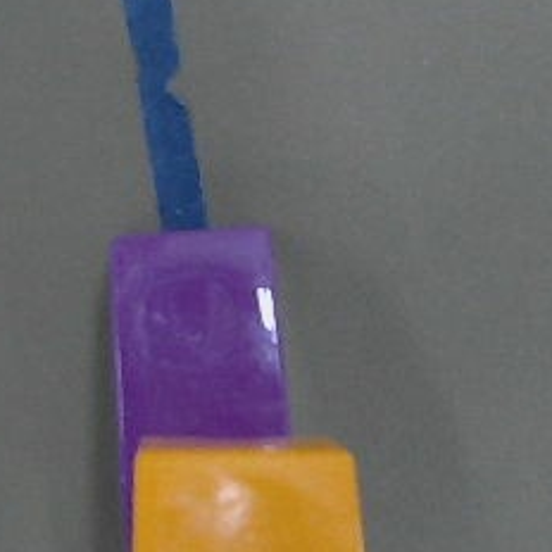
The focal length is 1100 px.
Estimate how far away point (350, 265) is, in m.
0.228
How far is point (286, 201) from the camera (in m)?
0.228
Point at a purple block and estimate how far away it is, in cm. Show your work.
Location: (191, 293)
Edge pixels: (118, 382), (282, 373)
Apparent span = sqrt((282 - 118)^2 + (382 - 373)^2) = 164 px
Actual span: about 3.0 cm
Depth = focal length * actual span / apparent span = 1100 * 3.0 / 164 = 20.1 cm
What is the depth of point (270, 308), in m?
0.201
